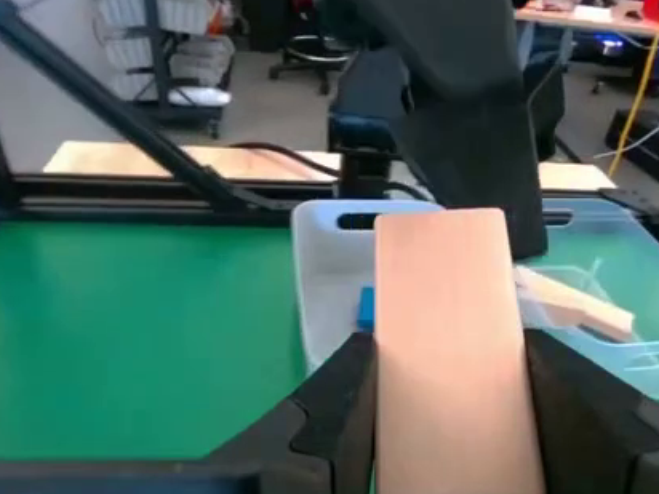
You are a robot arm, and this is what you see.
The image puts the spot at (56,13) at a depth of 360 centimetres.
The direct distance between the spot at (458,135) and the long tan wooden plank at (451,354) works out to 7 centimetres.
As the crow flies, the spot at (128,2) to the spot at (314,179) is 206 centimetres.
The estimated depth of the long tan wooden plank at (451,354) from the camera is 9 centimetres.
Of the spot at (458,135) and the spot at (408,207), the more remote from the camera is the spot at (408,207).
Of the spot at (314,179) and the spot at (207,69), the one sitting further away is the spot at (207,69).
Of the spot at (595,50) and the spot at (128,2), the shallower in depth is the spot at (128,2).
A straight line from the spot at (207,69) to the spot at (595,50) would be 294 centimetres long.
